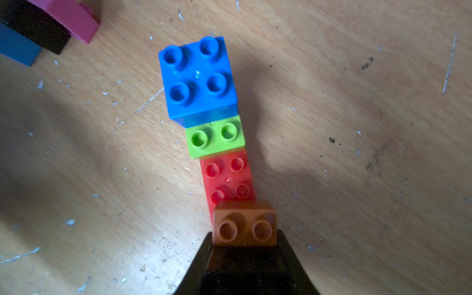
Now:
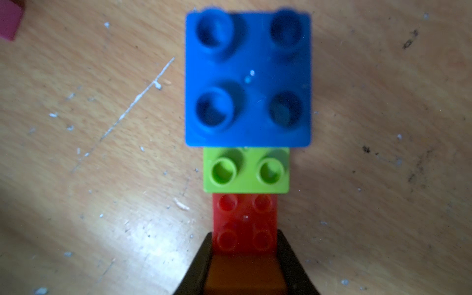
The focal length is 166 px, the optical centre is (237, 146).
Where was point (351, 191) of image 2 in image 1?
[319, 171]
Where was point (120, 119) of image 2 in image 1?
[150, 100]
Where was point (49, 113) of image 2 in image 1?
[102, 92]
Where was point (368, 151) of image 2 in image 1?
[333, 141]
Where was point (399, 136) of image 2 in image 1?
[358, 132]
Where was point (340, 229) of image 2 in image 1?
[309, 201]
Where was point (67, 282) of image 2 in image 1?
[91, 217]
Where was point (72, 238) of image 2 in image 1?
[101, 183]
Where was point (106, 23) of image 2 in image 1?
[151, 37]
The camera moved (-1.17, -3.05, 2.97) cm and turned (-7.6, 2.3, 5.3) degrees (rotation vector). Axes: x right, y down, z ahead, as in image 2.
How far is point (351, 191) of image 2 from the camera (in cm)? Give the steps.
Same point in image 1: (319, 171)
Lens distortion: small
With the camera's turn undone = (319, 171) rotated by (7.6, -2.3, -5.3) degrees = (311, 141)
Shift in y = 141 − 191 = -50 px
Pixels from centre = 141 − 146 = -5 px
Depth = (focal length × move down − pixels from centre × move ahead) ÷ shift = (166 × (-3.05) − (-5) × 2.97) ÷ (-50) = (-506.3 − (-14.85)) ÷ (-50) = -491.45 ÷ (-50) = 9.8 cm
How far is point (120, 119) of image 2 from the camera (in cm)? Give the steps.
Same point in image 1: (150, 100)
Lens distortion: small
With the camera's turn undone = (150, 100) rotated by (7.6, -2.3, -5.3) degrees = (132, 83)
Shift in y = 83 − 119 = -36 px
Pixels from centre = 83 − 146 = -63 px
Depth = (focal length × move down − pixels from centre × move ahead) ÷ shift = (166 × (-3.05) − (-63) × 2.97) ÷ (-36) = (-506.3 − (-187.11)) ÷ (-36) = -319.19 ÷ (-36) = 8.9 cm
